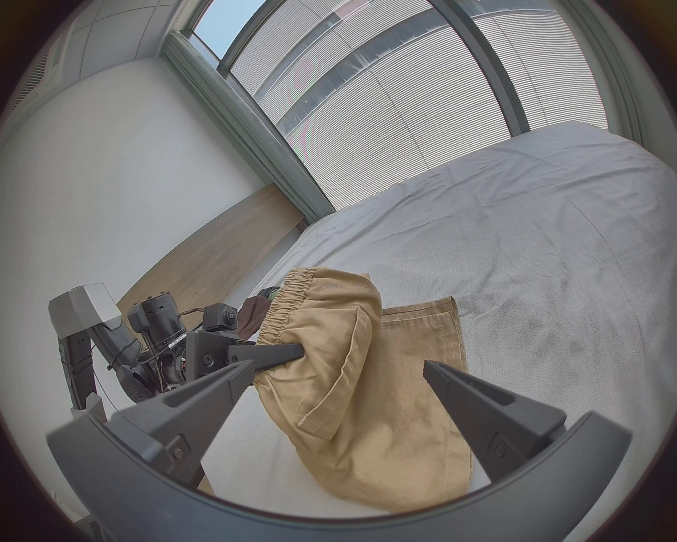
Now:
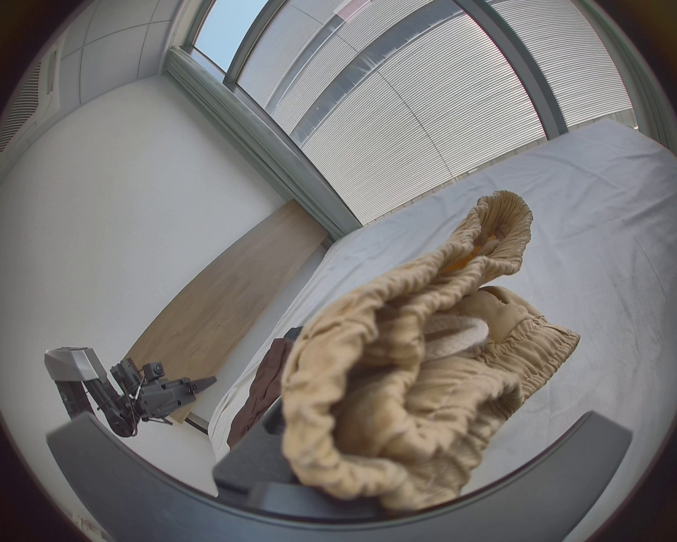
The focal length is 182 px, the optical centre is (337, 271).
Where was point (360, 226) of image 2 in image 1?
[334, 211]
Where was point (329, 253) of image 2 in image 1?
[303, 234]
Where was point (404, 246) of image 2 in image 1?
[367, 221]
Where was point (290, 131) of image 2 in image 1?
[276, 121]
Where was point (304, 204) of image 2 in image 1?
[283, 189]
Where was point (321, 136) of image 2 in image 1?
[307, 127]
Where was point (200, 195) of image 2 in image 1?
[186, 172]
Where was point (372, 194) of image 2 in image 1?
[346, 182]
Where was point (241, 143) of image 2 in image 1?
[229, 128]
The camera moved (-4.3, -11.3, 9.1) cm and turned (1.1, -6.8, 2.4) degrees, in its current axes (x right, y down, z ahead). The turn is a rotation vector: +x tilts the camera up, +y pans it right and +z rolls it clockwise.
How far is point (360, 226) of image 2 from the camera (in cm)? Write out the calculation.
In image 1: (334, 211)
Lens distortion: small
With the camera's turn undone = (334, 211) rotated by (-1.1, 6.8, -2.4) degrees = (353, 214)
Disparity in y = 214 − 226 = -12 px
Pixels from centre = 214 − 271 = -57 px
Depth = (focal length × move down − pixels from centre × move ahead) / disparity = (182 × (-11.3) − (-57) × 9.1) / (-12) = (-2056.6 − (-518.7)) / (-12) = -1537.9 / (-12) = 128.2 cm
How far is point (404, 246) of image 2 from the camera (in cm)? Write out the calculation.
In image 1: (367, 221)
Lens distortion: small
With the camera's turn undone = (367, 221) rotated by (-1.1, 6.8, -2.4) degrees = (387, 222)
Disparity in y = 222 − 246 = -24 px
Pixels from centre = 222 − 271 = -49 px
Depth = (focal length × move down − pixels from centre × move ahead) / disparity = (182 × (-11.3) − (-49) × 9.1) / (-24) = (-2056.6 − (-445.9)) / (-24) = -1610.7 / (-24) = 67.1 cm
